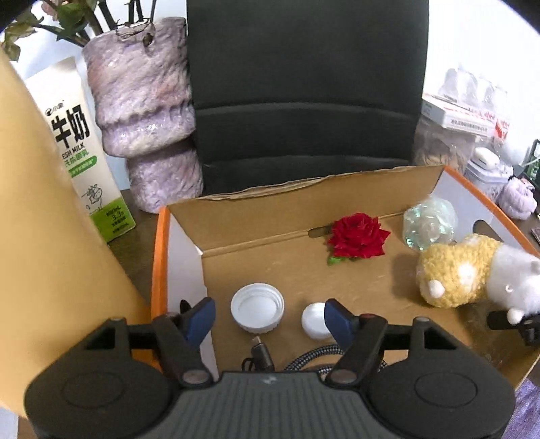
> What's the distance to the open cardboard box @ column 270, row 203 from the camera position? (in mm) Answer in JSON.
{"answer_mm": 229}
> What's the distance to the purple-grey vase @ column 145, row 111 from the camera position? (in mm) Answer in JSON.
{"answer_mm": 202}
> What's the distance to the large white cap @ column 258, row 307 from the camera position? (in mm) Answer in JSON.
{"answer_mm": 189}
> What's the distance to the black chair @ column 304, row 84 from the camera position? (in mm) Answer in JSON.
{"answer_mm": 213}
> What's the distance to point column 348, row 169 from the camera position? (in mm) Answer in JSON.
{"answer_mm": 281}
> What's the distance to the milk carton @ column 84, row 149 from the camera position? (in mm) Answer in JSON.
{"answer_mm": 194}
